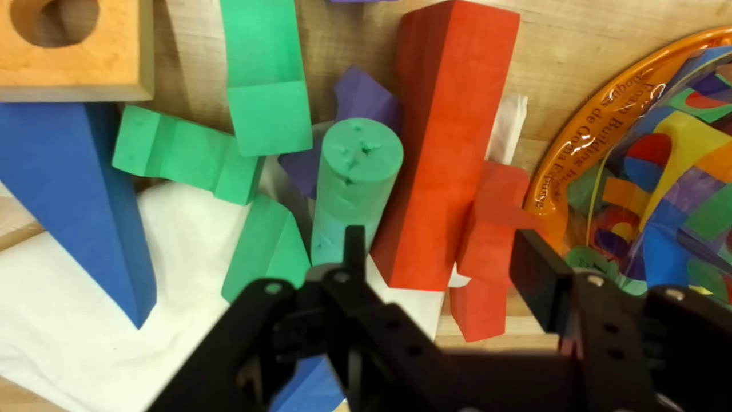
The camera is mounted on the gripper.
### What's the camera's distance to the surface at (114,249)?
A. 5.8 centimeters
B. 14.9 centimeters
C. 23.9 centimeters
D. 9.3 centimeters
C

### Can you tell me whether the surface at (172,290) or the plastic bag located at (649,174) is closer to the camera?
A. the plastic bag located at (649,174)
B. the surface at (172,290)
A

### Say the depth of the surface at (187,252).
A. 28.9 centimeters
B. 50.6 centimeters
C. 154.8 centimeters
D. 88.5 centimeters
A

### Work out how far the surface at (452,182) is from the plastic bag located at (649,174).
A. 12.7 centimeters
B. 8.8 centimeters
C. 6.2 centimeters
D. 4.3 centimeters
A

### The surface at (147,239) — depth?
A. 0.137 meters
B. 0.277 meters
B

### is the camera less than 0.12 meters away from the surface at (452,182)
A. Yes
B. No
B

